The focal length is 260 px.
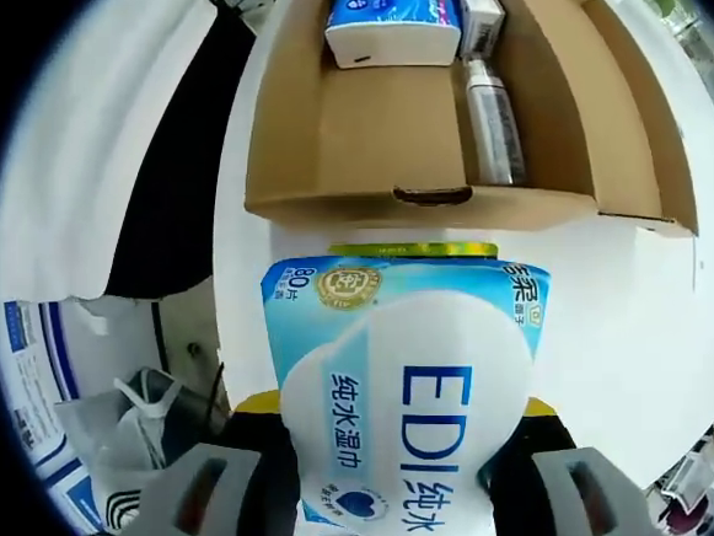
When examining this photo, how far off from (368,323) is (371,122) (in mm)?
167

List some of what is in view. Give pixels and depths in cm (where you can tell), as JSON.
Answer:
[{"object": "small white carton", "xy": [476, 16]}, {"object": "clear bottle", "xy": [494, 118]}, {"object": "cardboard shoe box", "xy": [379, 137], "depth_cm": 17.5}, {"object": "white table", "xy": [613, 298]}, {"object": "blue tissue pack", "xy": [392, 7]}]

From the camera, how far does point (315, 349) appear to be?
0.224ft

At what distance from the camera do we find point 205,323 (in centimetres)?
106.0

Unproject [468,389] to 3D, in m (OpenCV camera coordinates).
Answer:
(0.028, 0.031, 0.056)

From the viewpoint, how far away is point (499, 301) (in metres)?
0.059

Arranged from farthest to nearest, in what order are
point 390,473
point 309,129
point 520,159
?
point 309,129 > point 520,159 > point 390,473

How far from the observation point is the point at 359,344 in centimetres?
6.5

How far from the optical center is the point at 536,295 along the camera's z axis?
59 mm

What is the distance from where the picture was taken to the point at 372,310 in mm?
65

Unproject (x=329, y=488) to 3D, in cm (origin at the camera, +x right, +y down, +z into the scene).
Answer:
(-1.2, 7.3, 6.3)

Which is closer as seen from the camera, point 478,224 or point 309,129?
point 478,224

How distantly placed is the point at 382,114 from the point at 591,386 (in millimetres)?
305

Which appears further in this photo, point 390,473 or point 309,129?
point 309,129

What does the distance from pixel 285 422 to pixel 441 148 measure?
0.186 metres

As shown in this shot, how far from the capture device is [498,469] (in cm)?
5.3

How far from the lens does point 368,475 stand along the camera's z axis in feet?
0.198

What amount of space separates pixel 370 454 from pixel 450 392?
0.030m
